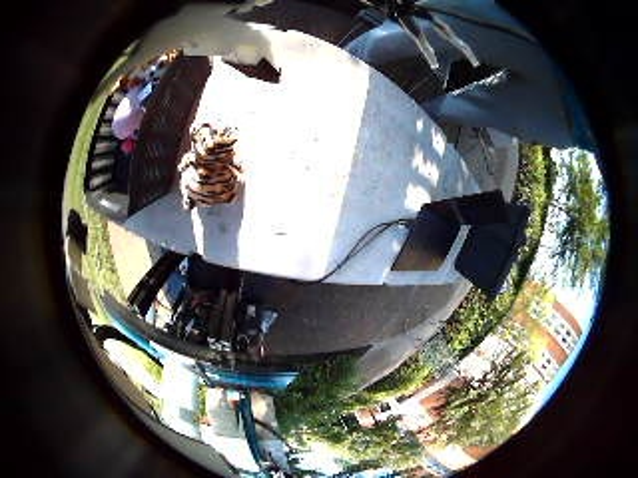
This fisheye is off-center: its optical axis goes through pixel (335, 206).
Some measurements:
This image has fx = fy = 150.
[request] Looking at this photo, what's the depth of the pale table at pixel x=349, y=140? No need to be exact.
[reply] about 31cm
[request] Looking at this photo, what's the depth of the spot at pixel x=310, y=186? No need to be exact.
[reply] about 31cm
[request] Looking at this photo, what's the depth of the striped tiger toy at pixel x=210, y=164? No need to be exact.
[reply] about 18cm
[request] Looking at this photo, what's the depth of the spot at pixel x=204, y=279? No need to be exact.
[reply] about 43cm
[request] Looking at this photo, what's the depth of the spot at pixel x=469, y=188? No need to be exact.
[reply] about 53cm
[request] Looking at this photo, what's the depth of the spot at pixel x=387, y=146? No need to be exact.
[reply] about 34cm
